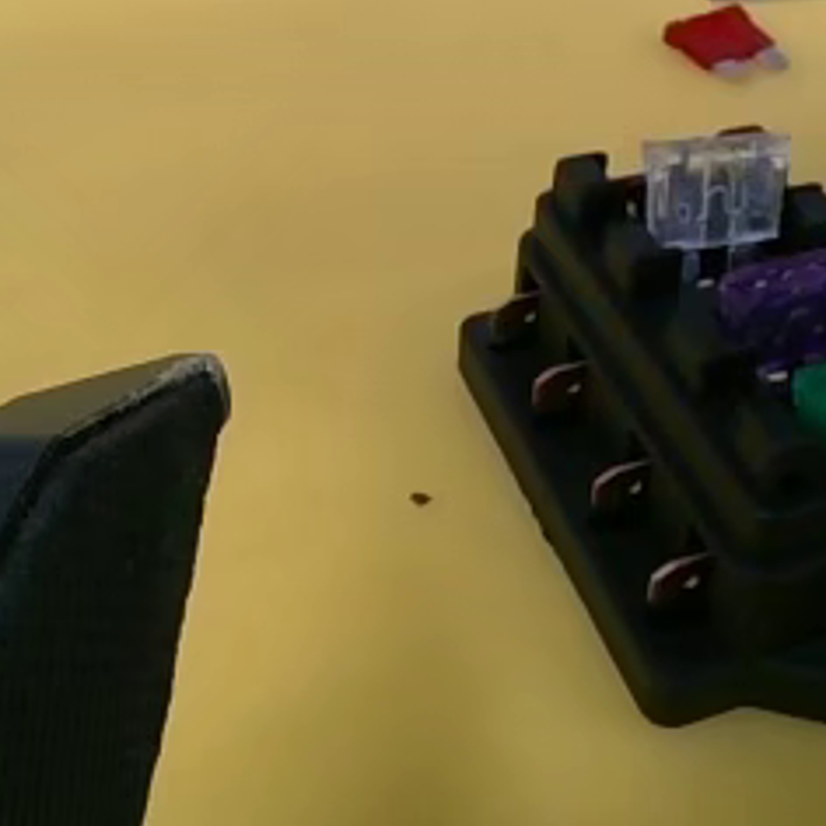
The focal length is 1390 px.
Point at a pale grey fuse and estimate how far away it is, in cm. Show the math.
Location: (715, 194)
Endpoints: (647, 196), (787, 187)
Span in pixels = sqrt((787 - 647)^2 + (196 - 187)^2) = 140 px
True span ≈ 1.7 cm
Depth = focal length * true span / span in pixels = 1390 * 1.7 / 140 = 16.9 cm
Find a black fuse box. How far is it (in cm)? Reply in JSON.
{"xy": [761, 509], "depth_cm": 14.0}
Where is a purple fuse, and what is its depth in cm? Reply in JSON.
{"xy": [803, 295], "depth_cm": 15.3}
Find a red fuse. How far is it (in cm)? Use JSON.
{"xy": [715, 43], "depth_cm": 26.4}
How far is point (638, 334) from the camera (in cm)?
16.1
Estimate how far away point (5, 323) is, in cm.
19.4
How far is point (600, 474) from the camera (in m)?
0.161
